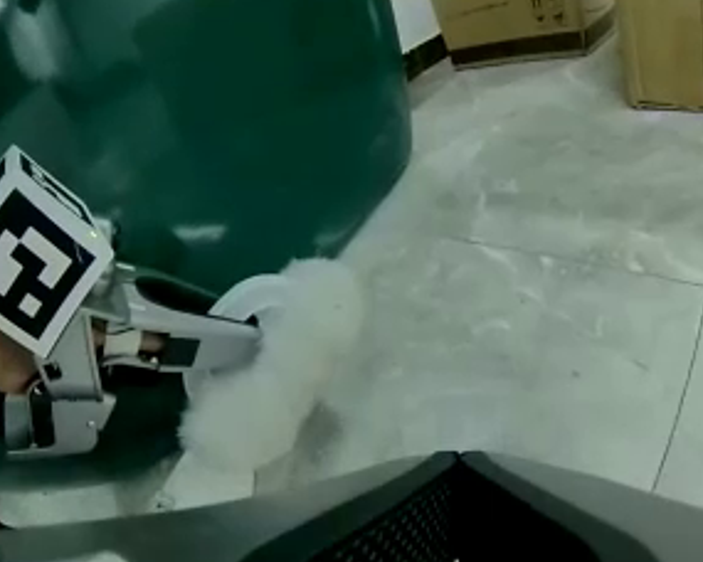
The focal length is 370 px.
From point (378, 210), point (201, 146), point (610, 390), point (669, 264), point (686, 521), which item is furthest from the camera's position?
point (378, 210)

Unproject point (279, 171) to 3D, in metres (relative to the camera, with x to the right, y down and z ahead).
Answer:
(-0.092, -0.136, 0.473)

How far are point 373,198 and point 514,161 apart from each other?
0.238 m

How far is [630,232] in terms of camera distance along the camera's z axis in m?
0.324

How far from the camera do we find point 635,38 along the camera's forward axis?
15.33 inches

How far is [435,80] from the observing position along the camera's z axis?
3.573 ft

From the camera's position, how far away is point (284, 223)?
497 mm

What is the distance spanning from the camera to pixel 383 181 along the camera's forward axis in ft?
2.064

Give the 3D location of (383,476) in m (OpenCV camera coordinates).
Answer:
(0.007, 0.053, 0.095)

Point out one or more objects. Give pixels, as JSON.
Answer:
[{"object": "bathtub", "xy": [151, 23]}]

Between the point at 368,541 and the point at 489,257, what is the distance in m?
0.385

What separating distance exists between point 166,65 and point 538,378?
0.460 m

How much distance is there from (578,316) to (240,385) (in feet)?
0.941

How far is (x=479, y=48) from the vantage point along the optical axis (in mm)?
953

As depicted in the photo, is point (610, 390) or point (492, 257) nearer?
point (610, 390)

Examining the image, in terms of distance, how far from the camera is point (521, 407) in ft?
0.898

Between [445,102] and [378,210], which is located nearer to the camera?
[378,210]

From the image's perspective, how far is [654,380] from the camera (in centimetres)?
22.0
